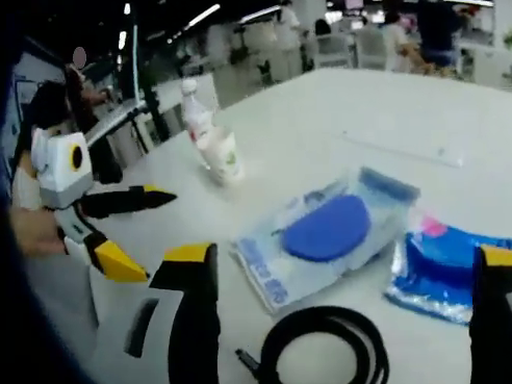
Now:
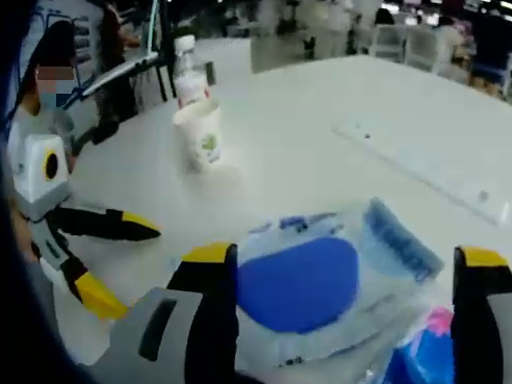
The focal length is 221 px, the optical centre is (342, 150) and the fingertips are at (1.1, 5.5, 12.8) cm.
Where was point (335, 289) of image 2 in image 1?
[354, 225]
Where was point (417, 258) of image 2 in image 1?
[402, 192]
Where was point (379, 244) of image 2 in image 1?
[374, 191]
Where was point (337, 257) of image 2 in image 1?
[350, 206]
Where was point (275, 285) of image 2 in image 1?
[314, 233]
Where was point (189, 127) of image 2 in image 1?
[214, 149]
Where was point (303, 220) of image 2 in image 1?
[319, 191]
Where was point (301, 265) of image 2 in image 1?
[326, 217]
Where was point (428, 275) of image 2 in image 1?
[411, 200]
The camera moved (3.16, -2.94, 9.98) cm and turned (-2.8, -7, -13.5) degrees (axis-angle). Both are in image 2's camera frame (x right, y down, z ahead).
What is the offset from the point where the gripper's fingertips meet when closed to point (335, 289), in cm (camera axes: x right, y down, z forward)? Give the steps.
Match in image 1: (354, 225)
Lens distortion: too large to triangulate
Depth by eye ≈ 14.2 cm
Right of the camera ≈ -0.5 cm
Down from the camera ≈ 10.5 cm
Offset = (right, down, depth) − fingertips = (-0.5, 10.5, 14.2) − (1.1, 5.5, 12.8) = (-1.6, 5.0, 1.4) cm
If I closed now, would that point be between the fingertips? no
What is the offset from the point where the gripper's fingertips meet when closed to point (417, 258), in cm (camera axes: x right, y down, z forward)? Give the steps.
Match in image 1: (402, 192)
Lens distortion: too large to triangulate
Depth by eye ≈ 15.6 cm
Right of the camera ≈ 6.1 cm
Down from the camera ≈ 8.7 cm
Offset = (right, down, depth) − fingertips = (6.1, 8.7, 15.6) − (1.1, 5.5, 12.8) = (5.0, 3.2, 2.8) cm
If I closed now, would that point be between the fingertips? no
